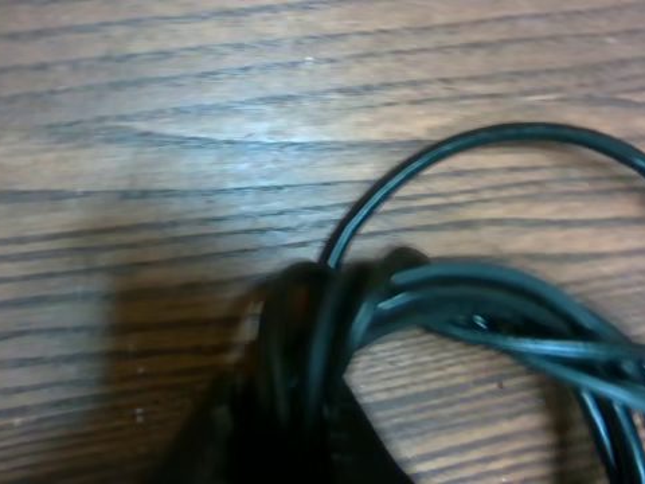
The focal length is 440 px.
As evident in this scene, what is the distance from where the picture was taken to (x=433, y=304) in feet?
0.339

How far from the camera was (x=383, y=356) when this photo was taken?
0.110 meters

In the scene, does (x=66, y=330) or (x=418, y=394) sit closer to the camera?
(x=66, y=330)

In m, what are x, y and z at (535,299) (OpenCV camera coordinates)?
(0.052, 0.014, 0.110)

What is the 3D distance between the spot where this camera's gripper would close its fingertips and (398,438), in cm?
3.5

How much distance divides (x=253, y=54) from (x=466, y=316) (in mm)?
82

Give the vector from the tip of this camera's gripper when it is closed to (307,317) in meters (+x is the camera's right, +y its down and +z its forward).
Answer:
(0.005, -0.017, 0.001)

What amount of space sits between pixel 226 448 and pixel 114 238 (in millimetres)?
53

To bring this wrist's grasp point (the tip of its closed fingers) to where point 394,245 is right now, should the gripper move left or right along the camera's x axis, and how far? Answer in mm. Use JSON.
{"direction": "right", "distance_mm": 26}

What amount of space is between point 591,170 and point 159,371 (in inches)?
5.09

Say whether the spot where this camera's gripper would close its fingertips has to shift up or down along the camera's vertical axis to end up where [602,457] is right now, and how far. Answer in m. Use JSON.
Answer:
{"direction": "down", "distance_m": 0.021}

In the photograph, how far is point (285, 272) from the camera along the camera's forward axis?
10.4 cm

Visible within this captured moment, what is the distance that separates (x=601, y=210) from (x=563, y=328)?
43 millimetres

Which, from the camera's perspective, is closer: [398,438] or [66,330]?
[66,330]

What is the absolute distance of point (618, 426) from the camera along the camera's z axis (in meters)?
0.111

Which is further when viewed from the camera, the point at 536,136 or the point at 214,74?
the point at 536,136

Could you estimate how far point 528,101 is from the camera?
126mm

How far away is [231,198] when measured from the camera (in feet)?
0.333

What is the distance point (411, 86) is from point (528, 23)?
0.043 m

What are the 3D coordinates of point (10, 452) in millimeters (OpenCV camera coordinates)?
(-65, 44, 86)

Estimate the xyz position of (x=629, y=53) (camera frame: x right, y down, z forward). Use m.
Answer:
(0.092, -0.057, 0.137)

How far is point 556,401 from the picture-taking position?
0.124 meters

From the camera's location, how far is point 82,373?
3.56 inches

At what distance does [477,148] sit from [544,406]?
0.237ft

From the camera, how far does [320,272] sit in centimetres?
10.4
